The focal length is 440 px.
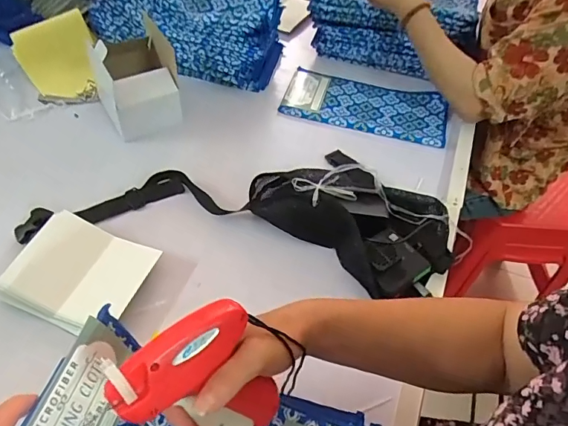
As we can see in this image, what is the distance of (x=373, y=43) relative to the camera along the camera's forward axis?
0.864 meters

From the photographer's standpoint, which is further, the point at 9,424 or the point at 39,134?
the point at 39,134

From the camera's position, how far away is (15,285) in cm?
51.1

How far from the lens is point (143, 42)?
2.515 feet

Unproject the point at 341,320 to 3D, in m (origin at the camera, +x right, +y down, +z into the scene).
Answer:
(0.047, 0.087, 0.360)

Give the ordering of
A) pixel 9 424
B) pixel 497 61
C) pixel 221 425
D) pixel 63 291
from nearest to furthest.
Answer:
pixel 9 424 → pixel 221 425 → pixel 63 291 → pixel 497 61

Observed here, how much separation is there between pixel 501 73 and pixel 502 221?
0.401 m

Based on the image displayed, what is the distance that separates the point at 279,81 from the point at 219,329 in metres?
0.668

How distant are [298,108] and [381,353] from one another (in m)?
0.525

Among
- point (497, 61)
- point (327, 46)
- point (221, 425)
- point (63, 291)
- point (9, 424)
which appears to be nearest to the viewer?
point (9, 424)

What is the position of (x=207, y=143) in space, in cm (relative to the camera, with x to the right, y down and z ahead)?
(-13.1, -11.8, 75.8)

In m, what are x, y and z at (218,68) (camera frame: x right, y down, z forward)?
(-0.118, -0.259, 0.793)

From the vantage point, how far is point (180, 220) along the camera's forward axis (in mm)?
630

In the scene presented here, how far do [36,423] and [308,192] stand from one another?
39.7cm

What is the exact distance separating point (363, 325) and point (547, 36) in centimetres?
52.0

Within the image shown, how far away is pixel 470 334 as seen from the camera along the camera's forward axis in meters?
0.384

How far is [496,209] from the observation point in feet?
3.092

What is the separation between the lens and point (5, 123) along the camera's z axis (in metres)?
0.723

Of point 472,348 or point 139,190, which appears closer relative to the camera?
point 472,348

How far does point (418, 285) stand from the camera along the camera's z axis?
1.849 ft

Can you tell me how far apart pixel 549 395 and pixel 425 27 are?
2.020 feet

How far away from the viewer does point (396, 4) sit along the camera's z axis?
77.5 centimetres

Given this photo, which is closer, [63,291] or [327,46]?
[63,291]
